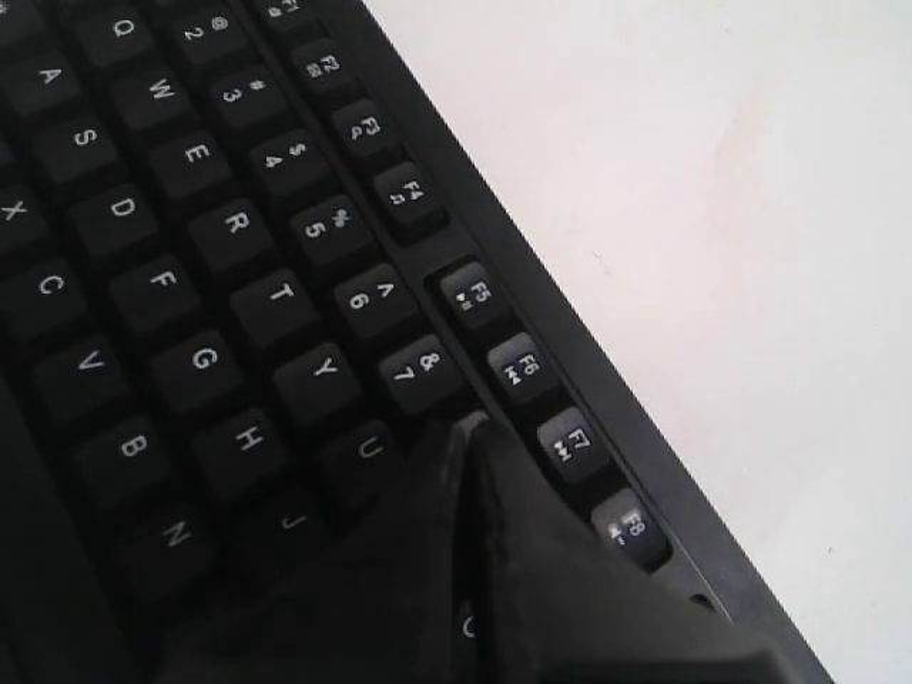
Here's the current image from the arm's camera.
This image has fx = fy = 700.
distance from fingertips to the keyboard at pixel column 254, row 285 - 6 centimeters
